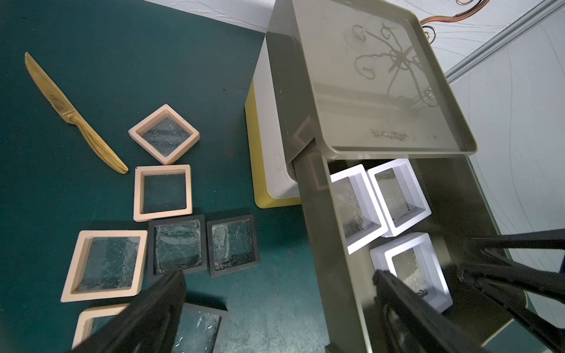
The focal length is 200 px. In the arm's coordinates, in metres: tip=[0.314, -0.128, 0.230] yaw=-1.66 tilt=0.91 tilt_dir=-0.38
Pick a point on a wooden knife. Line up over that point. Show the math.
Wooden knife: at (73, 113)
Spot straight below the gripper: (230, 268)
Offset right in the image ≈ -0.233 m
Offset up in the image ≈ 0.190 m
Image right, in the arm's axes = (cos(yaw), sin(yaw)) = (cos(-1.66), sin(-1.66)) = (-0.089, -0.996)
Image up, in the arm's axes = (-sin(yaw), cos(yaw)) = (0.996, -0.089)
Move = offset right × image right + offset up × image up = -0.233 × (-0.089, -0.996) + 0.190 × (0.996, -0.089) = (0.210, 0.215) m
Target = tip + move = (0.314, -0.128) + (0.210, 0.215) = (0.524, 0.087) m
Distance to move = √(0.210² + 0.215²) = 0.301 m
Lined up already (within 0.02 m)? 0.301 ≥ 0.02, so no
